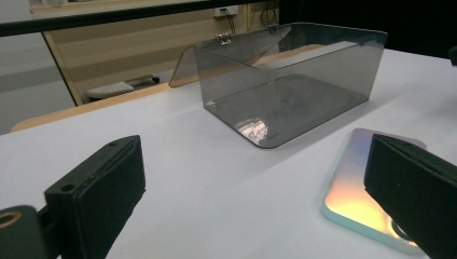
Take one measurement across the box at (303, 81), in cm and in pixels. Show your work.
Real span ≈ 25.4 cm
Edge pixels: (202, 98), (377, 70)
Apparent span = √((377 - 202)² + (98 - 70)²) = 177 px
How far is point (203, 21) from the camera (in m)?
1.46
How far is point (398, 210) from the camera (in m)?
0.07
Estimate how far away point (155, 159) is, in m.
0.28
